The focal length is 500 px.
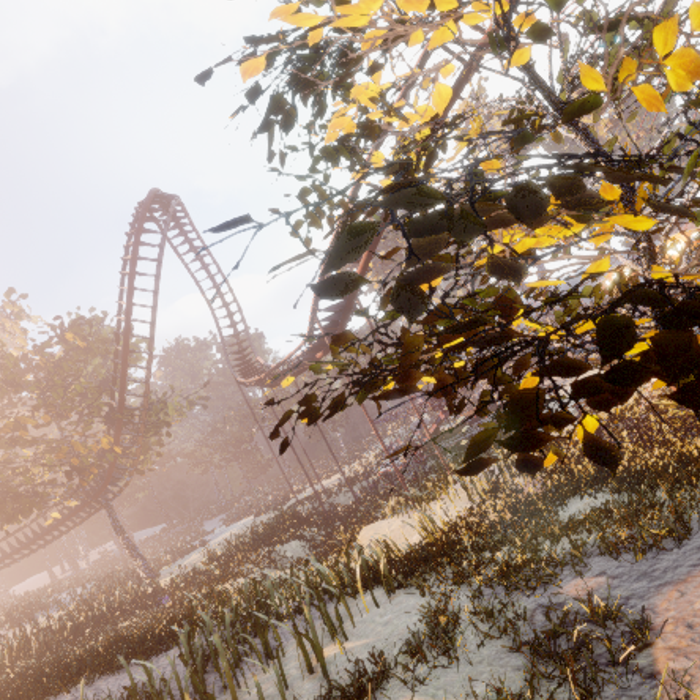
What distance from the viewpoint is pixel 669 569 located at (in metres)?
6.08

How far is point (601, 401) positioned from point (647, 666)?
3756mm

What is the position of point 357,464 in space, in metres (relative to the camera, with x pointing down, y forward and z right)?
(10.98, 47.27, 0.76)

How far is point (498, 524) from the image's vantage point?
12.9 meters

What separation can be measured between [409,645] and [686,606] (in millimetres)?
3537

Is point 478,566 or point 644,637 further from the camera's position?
point 478,566

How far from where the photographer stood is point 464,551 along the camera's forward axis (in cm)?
1014

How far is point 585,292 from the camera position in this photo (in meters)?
5.91

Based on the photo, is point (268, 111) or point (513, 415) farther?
point (268, 111)

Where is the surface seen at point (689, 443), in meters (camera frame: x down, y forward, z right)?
(2.59, 13.29, 9.26)

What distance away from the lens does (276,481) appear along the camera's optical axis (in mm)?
77436

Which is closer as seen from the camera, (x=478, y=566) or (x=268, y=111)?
(x=268, y=111)

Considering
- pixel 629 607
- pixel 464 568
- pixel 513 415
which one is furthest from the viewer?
pixel 464 568

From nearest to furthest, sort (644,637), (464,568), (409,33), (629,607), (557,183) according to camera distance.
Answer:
1. (557,183)
2. (409,33)
3. (644,637)
4. (629,607)
5. (464,568)

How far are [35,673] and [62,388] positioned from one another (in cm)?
1824

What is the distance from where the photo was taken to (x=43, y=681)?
12996mm

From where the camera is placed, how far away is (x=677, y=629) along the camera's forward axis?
498cm

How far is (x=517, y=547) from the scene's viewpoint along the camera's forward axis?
29.5ft

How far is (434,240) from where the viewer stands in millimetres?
1764

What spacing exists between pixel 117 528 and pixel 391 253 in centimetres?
3631

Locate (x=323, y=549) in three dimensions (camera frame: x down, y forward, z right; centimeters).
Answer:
(984, 2426, -123)

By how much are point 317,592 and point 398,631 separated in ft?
5.31

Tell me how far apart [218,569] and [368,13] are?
2335cm
